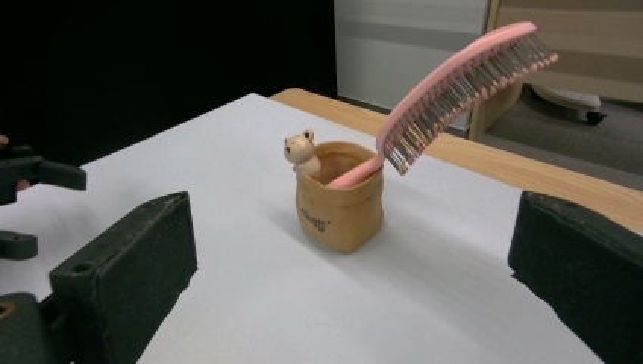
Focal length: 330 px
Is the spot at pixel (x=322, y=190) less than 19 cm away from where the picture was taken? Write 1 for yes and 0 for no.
0
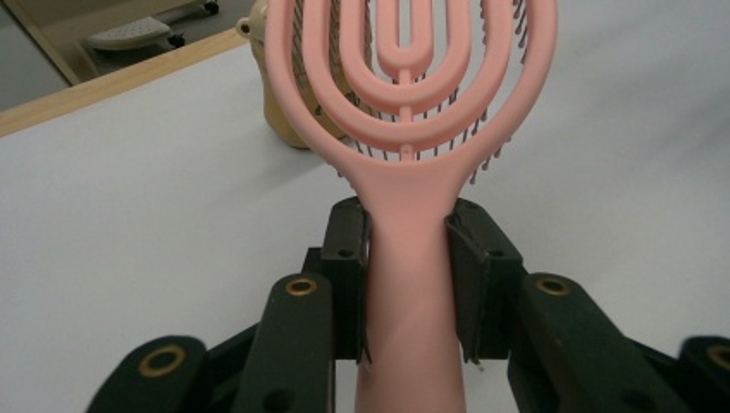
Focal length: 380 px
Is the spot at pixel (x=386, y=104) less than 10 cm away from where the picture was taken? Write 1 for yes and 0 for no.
1
